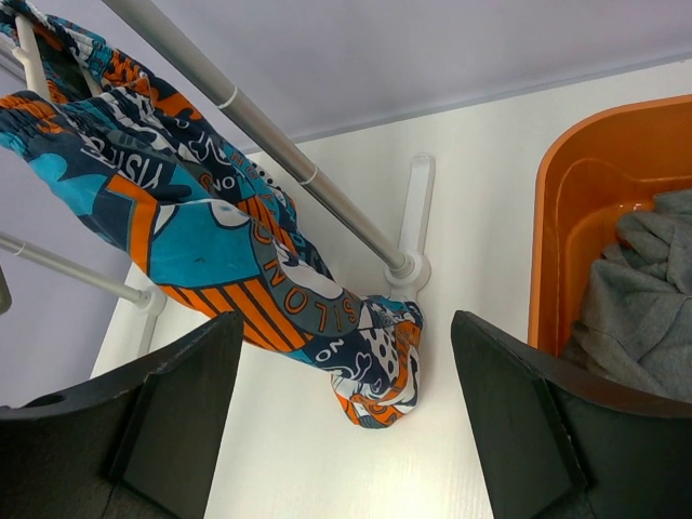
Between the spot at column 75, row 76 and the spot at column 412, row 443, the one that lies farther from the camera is the spot at column 412, row 443.
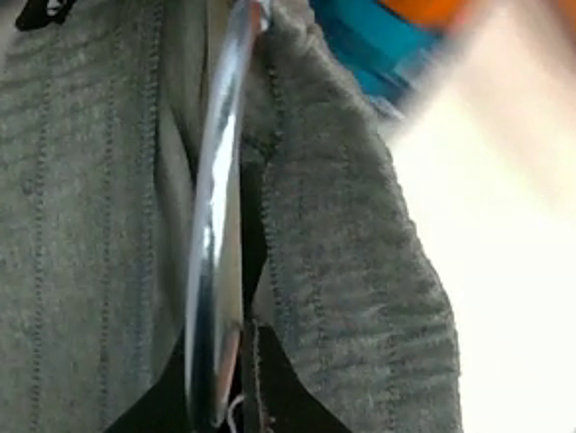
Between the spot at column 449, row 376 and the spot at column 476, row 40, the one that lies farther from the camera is the spot at column 476, row 40.
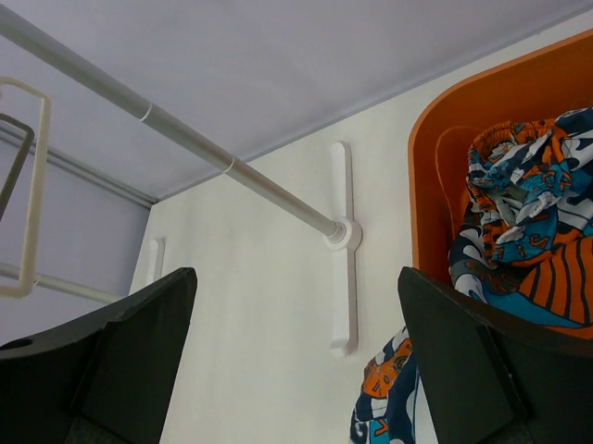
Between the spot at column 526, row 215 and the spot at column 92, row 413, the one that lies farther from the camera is the spot at column 526, row 215.
